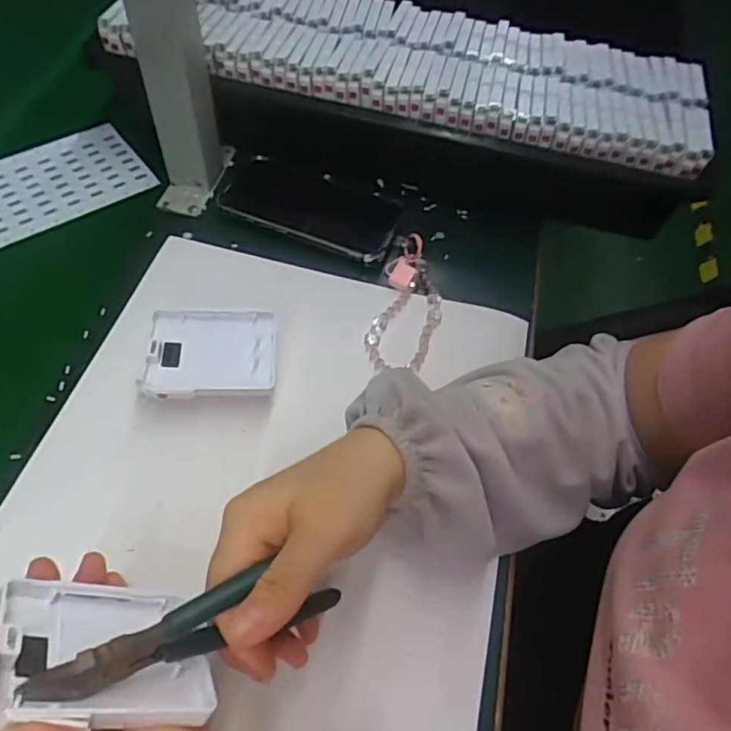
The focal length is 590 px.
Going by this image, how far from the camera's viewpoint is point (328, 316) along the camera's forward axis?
0.50 metres

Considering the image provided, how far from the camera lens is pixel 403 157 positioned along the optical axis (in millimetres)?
522

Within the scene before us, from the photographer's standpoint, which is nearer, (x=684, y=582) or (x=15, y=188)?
(x=684, y=582)

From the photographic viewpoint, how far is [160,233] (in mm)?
506

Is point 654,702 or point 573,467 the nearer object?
point 654,702

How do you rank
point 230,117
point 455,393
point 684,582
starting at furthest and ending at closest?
point 230,117 → point 455,393 → point 684,582

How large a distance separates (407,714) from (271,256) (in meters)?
0.35

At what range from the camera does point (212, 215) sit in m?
0.50

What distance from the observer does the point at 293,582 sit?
252 mm

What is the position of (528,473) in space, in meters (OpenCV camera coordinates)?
(0.095, 0.063, 0.346)

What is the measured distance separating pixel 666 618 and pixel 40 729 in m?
0.25

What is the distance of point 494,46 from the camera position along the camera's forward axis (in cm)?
53.3

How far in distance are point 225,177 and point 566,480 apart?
0.41 metres

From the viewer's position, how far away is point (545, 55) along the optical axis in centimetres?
53.0

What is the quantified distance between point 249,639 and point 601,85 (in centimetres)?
50.9

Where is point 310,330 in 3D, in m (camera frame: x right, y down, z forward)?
(-0.047, -0.030, 0.508)

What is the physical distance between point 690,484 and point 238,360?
28.4cm

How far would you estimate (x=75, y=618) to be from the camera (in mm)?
273

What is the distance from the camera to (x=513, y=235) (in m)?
0.53

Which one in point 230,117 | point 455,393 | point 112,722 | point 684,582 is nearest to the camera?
point 112,722

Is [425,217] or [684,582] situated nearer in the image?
[684,582]

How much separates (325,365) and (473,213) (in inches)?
7.63

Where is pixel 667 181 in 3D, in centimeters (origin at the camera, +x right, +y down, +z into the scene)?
(24.8, -15.0, 49.1)
